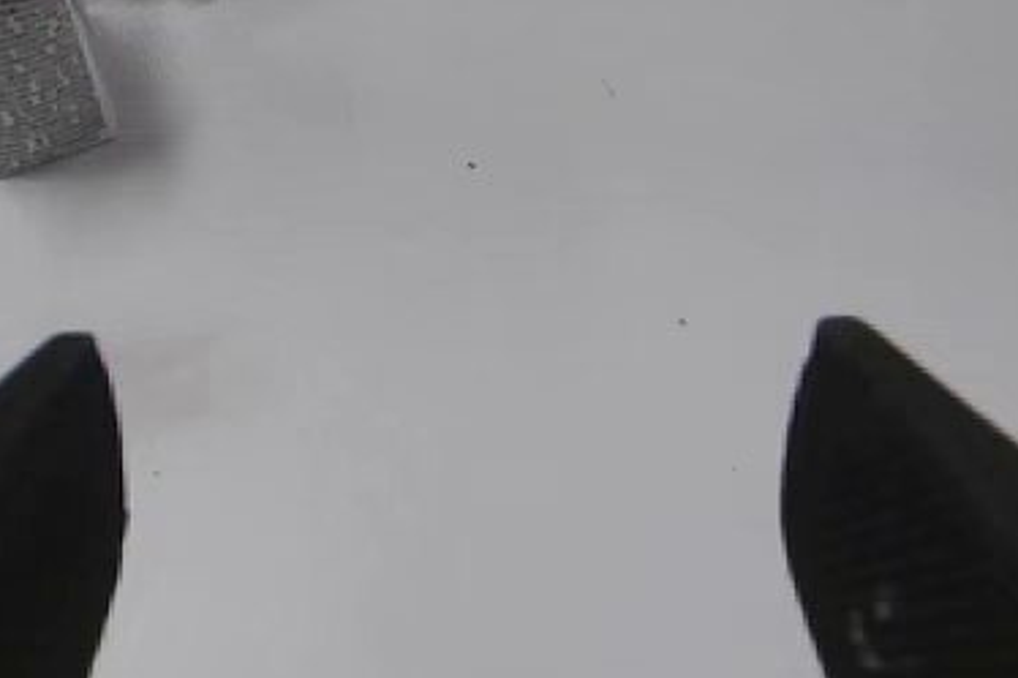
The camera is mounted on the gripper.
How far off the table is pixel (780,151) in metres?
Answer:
0.000 metres
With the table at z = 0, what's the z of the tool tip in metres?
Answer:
0.200 metres
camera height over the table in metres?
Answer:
0.312 metres
